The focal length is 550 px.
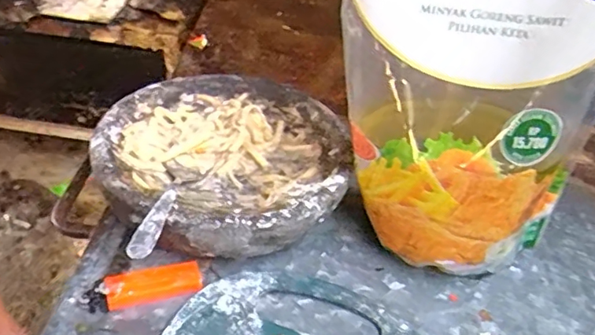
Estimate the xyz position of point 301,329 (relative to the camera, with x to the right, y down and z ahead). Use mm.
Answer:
(2, 109, 368)

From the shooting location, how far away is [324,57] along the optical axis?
69.4 cm

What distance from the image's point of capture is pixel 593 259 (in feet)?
1.463

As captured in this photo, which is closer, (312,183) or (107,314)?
(107,314)

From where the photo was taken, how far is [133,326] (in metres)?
0.363

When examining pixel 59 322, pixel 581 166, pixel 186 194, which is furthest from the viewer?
pixel 581 166

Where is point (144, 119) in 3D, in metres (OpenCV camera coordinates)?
(-0.131, -0.041, 0.468)

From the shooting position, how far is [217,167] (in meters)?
0.456

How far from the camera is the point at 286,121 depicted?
50.2 cm

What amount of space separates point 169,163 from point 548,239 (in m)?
0.323

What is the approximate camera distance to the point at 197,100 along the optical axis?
1.658ft

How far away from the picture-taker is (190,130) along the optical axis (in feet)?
1.548

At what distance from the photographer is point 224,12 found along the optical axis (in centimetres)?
76.1

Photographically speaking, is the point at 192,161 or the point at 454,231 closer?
the point at 454,231

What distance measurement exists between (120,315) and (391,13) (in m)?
0.266

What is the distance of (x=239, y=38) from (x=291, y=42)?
6.8cm

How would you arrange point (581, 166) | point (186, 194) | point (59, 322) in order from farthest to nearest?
1. point (581, 166)
2. point (186, 194)
3. point (59, 322)

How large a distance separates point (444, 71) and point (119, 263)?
0.887 ft

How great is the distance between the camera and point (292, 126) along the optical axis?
496 mm

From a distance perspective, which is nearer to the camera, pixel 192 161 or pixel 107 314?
pixel 107 314

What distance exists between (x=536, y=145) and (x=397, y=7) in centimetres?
12.6

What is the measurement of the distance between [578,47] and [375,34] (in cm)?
12.0

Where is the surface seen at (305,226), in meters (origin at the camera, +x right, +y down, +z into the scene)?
(0.006, 0.043, 0.397)
